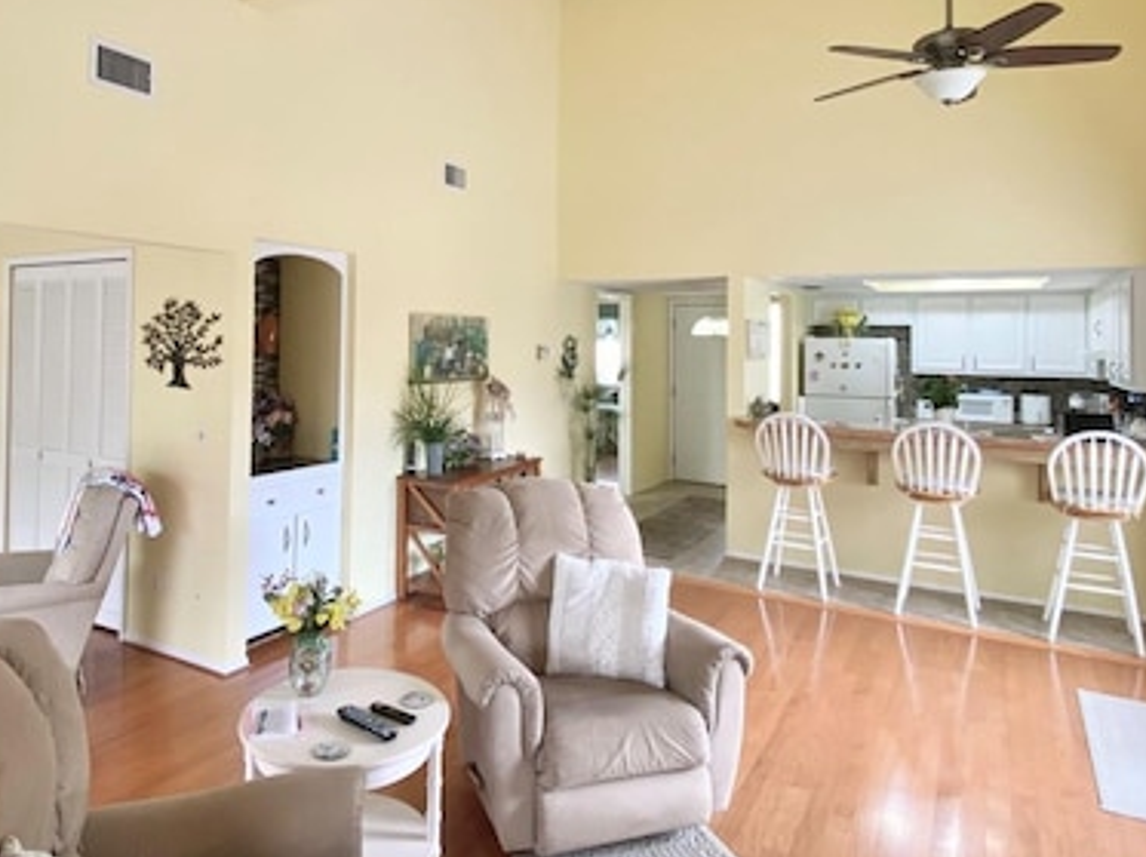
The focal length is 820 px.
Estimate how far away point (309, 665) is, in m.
2.518
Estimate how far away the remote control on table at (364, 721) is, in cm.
235.0
